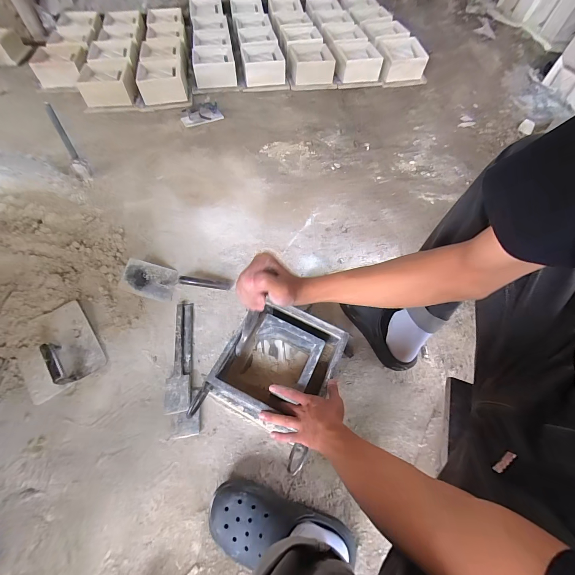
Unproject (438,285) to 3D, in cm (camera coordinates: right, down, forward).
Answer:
(21.2, -0.3, 39.0)

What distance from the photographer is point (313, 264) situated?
864 mm

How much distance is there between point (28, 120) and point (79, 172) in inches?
17.73

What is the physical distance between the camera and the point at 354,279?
0.404 m

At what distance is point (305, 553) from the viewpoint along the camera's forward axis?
372 mm

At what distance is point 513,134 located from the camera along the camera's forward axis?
141.2 centimetres

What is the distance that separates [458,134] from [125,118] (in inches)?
62.11

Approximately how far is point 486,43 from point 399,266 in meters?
2.594

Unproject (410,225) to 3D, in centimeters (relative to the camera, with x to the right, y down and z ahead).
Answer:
(43.3, -21.9, 97.9)

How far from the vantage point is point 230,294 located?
0.791 m

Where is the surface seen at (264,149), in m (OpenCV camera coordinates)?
(-0.095, -0.570, 1.146)

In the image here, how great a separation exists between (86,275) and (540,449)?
0.996 meters

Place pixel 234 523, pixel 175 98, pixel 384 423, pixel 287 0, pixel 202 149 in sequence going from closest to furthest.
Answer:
pixel 234 523, pixel 384 423, pixel 202 149, pixel 175 98, pixel 287 0

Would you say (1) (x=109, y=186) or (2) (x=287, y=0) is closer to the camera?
(1) (x=109, y=186)

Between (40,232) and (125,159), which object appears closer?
(40,232)

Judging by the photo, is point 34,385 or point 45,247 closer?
point 34,385

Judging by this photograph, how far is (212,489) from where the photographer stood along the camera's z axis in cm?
56.8

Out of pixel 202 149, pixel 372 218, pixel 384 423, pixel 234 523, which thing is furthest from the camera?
pixel 202 149

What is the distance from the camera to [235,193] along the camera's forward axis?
98.8cm

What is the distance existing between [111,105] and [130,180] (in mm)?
527

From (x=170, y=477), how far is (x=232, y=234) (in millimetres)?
649

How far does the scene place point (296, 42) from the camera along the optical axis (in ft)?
4.981

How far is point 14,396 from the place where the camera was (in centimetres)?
64.7
